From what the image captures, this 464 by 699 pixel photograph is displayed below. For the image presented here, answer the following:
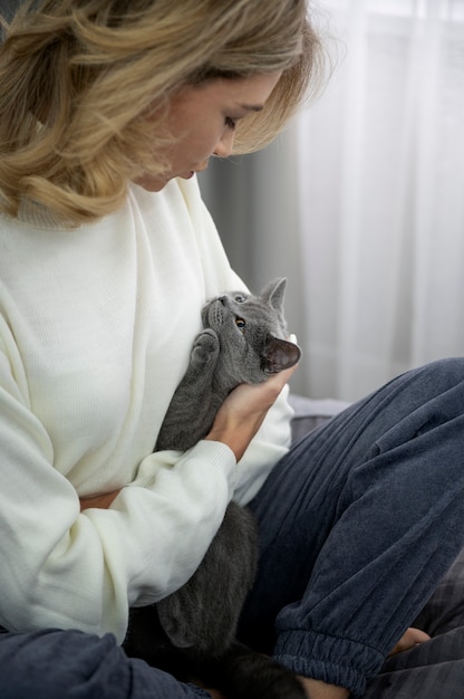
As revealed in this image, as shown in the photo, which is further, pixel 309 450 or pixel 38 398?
pixel 309 450

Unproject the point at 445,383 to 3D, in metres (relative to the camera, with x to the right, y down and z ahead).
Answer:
(0.34, 0.05, 1.26)

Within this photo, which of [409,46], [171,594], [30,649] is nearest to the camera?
[30,649]

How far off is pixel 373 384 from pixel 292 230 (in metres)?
0.58

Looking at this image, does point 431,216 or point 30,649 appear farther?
point 431,216

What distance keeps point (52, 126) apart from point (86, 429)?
408 millimetres

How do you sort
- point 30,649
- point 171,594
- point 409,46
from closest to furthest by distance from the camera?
point 30,649 → point 171,594 → point 409,46

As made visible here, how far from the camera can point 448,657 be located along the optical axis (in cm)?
126

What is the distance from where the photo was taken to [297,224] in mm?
2652

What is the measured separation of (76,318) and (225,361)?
32cm

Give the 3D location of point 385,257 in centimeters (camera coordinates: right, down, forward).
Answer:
(49, -29, 255)

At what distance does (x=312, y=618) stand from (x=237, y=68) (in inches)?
30.0

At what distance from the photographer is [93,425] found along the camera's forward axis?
1.10 meters

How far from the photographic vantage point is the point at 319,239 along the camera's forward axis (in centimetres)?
265

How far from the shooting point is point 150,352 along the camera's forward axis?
1.20 meters

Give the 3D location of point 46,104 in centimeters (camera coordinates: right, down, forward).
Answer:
(-26, -34, 111)

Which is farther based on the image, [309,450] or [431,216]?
[431,216]

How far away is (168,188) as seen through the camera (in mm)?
1335

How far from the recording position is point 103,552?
1.05 meters

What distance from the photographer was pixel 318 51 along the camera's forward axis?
1329 millimetres

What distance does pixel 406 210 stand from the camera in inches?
97.5

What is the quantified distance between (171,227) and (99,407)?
0.35 meters

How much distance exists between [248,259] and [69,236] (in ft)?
5.51
